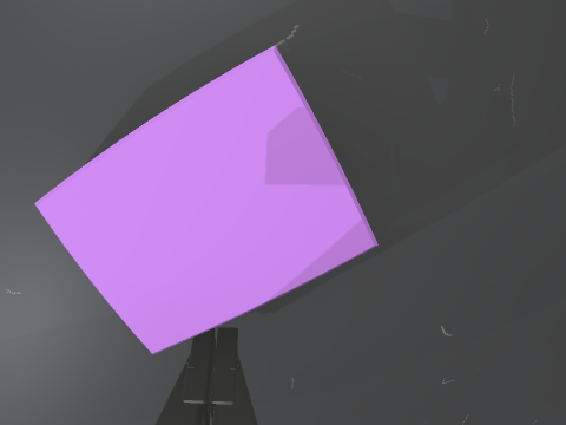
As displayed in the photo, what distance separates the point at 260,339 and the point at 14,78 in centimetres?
12.9

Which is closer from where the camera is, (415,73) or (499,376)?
(415,73)

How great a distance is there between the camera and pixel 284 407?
155 mm

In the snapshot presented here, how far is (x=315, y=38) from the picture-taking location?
104mm

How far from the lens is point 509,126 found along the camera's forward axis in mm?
119

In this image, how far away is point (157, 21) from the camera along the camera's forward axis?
98mm

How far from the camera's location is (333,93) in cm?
11.1

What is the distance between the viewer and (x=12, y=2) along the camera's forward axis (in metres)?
0.088

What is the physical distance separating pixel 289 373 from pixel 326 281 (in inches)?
1.81

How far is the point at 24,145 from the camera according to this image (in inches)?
4.13

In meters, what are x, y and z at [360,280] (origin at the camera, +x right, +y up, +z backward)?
(0.028, -0.024, -0.134)

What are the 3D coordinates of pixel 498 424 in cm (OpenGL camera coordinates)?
(13.6, -13.0, -18.4)

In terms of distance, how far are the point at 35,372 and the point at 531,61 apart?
245 millimetres

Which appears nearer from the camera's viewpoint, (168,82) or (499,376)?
(168,82)

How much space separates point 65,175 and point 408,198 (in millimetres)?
116

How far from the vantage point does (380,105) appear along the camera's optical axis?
0.113 metres
